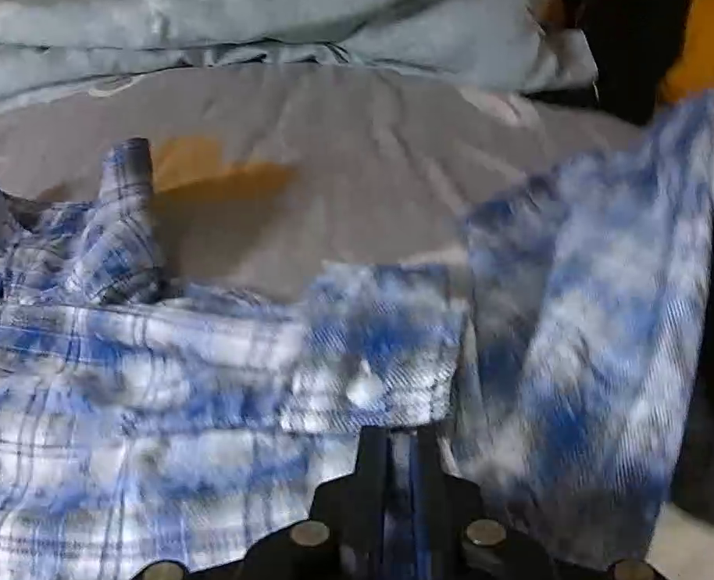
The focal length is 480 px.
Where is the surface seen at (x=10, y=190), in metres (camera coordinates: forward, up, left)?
(0.345, 0.094, 0.313)

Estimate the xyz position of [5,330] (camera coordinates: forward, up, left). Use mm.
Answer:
(199, -17, 182)

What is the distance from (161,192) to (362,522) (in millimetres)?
304

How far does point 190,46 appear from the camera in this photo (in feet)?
1.62

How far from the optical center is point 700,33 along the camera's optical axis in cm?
51.2

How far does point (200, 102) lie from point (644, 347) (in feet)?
1.49

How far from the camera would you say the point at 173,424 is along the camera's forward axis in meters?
0.17

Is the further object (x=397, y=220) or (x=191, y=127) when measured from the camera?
(x=191, y=127)

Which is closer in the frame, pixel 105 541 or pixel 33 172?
pixel 105 541

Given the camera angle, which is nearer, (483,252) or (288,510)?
(288,510)

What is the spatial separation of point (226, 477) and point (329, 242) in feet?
0.55

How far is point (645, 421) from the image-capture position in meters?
0.12

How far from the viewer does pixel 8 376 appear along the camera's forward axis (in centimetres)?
18.8

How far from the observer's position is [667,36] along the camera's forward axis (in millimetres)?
550

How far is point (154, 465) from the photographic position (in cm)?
15.6

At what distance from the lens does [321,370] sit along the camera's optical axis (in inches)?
6.31

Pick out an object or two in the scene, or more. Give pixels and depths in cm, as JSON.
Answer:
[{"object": "plaid shirt", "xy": [380, 351], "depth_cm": 16.1}]

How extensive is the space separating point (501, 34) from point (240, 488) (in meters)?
0.52
